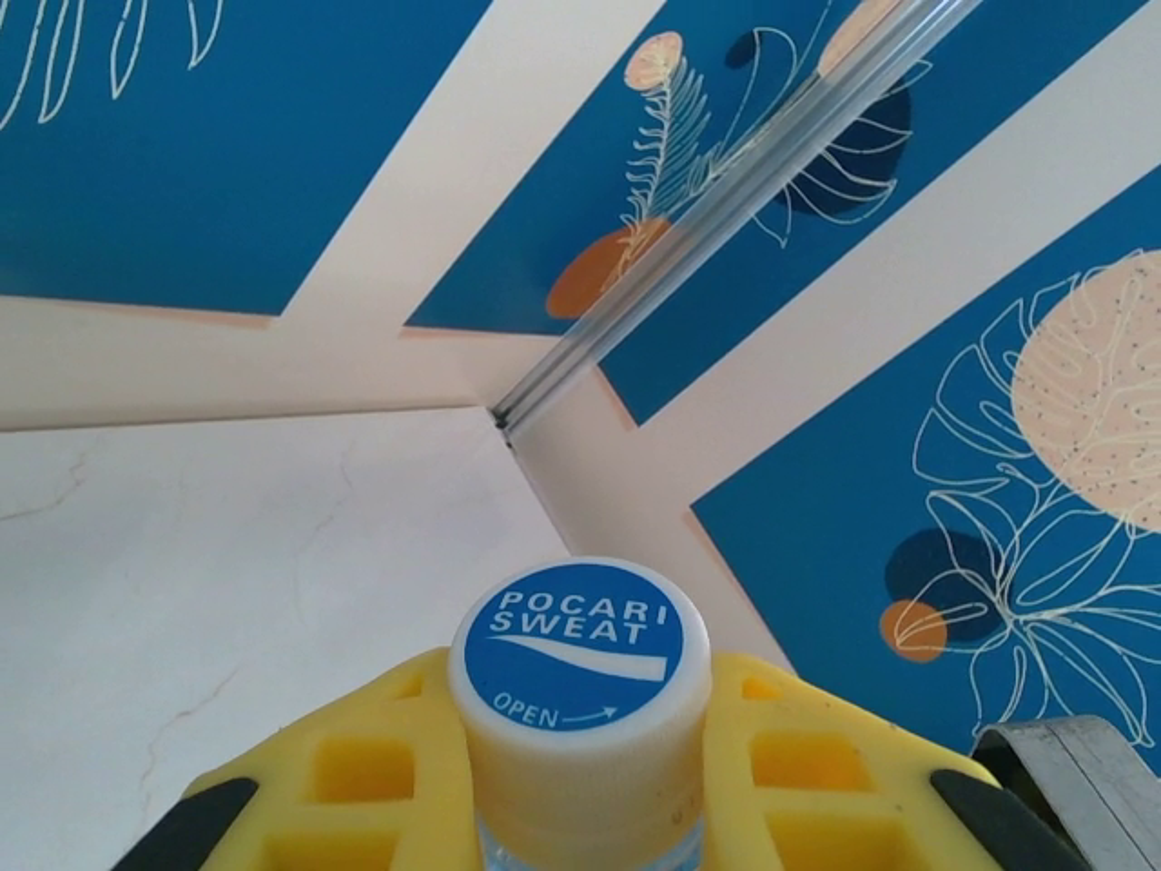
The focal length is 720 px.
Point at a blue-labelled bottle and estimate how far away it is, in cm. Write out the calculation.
Position in the image: (577, 663)
Opposite edges: (461, 714), (702, 714)
Size in pixels = 702 - 461 = 241 px
Physical size ≈ 2.5 cm
Depth = focal length * physical size / size in pixels = 720 * 2.5 / 241 = 7.5 cm
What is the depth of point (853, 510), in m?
0.72
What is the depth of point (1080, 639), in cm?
61.9
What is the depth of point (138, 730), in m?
0.44
